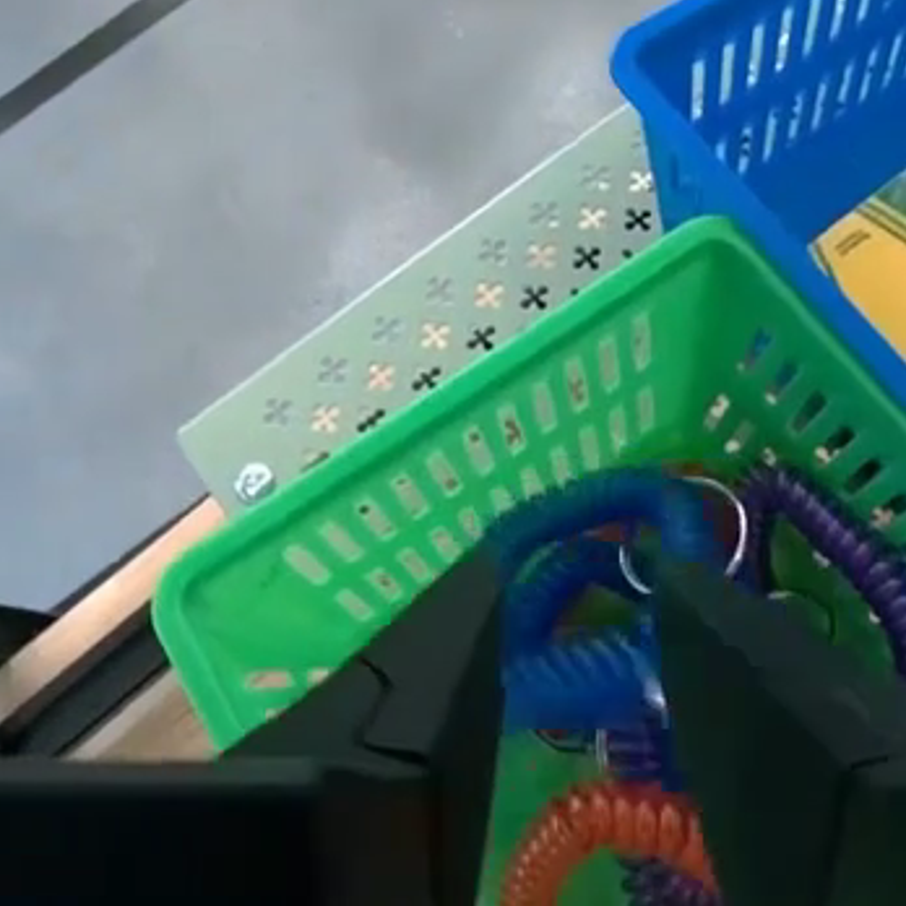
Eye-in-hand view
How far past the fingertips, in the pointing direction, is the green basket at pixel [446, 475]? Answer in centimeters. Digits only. 3.8
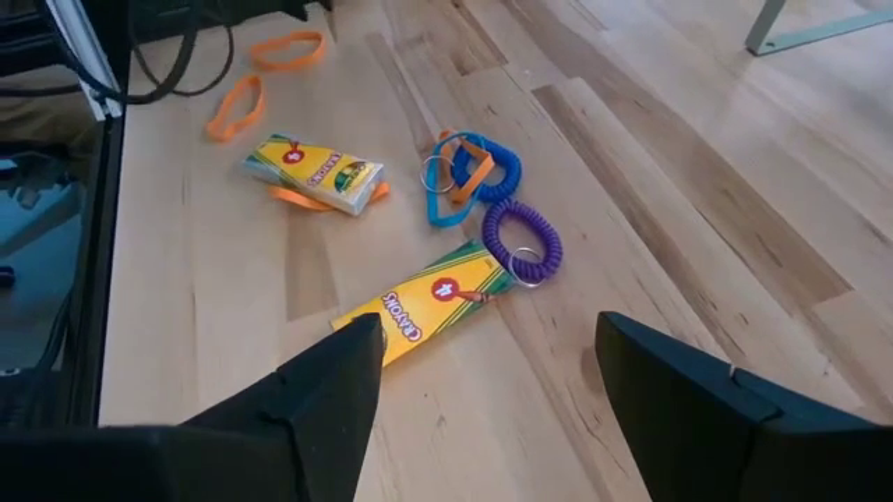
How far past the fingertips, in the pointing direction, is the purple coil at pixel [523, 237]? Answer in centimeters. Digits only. 16.7
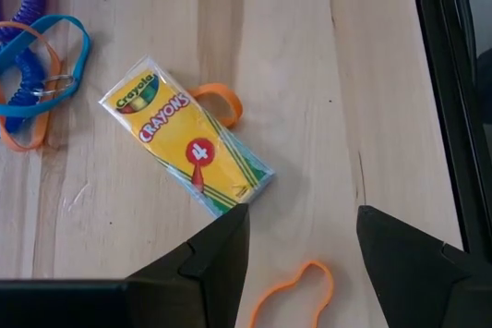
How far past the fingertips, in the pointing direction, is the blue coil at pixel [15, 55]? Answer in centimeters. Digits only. 9.1
